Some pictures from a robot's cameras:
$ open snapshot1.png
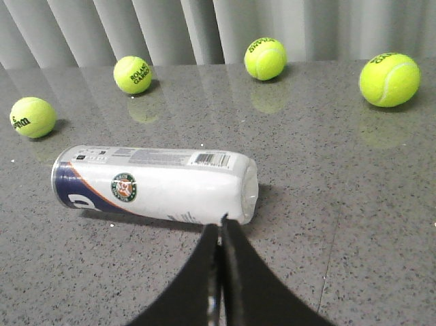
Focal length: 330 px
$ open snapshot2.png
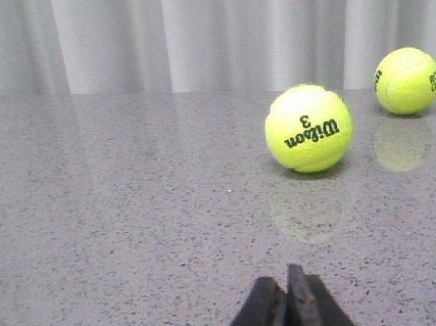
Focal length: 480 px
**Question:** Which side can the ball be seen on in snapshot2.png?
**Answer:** Right.

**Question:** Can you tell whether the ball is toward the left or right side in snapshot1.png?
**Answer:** Right.

